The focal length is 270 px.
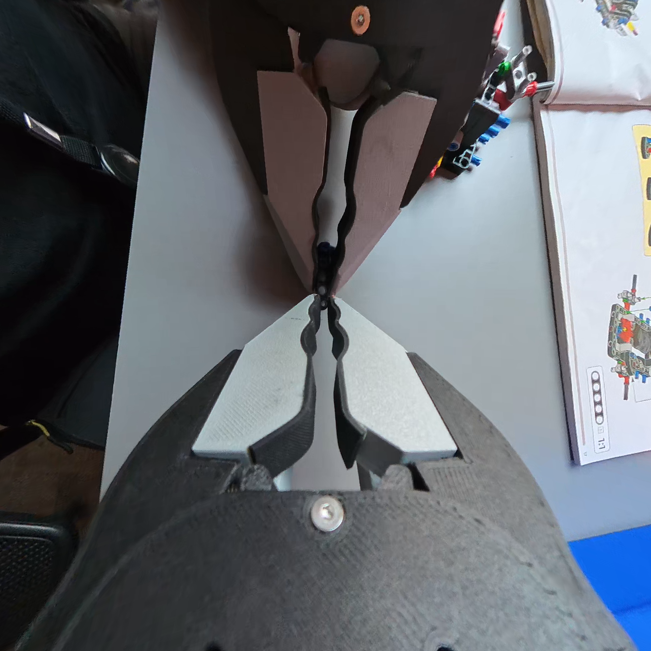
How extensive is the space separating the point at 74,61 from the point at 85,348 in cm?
19.9

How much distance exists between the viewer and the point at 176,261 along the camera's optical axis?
6.35 inches

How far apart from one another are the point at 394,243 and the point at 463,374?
0.336 feet

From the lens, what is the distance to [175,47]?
6.41 inches

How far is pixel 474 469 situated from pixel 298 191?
0.381 feet

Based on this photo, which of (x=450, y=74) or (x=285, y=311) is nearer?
(x=450, y=74)

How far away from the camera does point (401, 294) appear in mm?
184

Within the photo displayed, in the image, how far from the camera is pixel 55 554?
0.17 metres

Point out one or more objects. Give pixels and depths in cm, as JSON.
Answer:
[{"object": "part-built lego assembly", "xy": [482, 116], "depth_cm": 15.4}, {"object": "open instruction booklet", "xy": [598, 246], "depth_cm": 20.3}, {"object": "beam", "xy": [323, 273], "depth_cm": 16.1}]

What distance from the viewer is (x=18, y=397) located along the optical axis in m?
0.21

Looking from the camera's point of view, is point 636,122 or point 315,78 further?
point 636,122

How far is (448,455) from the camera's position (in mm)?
64

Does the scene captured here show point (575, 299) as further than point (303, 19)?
Yes

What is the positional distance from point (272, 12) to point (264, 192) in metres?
0.05

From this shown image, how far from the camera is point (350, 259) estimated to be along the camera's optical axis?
142 mm

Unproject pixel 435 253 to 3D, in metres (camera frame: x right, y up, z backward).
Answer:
(0.076, 0.050, -0.188)

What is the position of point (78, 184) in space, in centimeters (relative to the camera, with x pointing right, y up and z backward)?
(-15.2, 8.6, -16.8)

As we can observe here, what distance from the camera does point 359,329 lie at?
4.24 inches
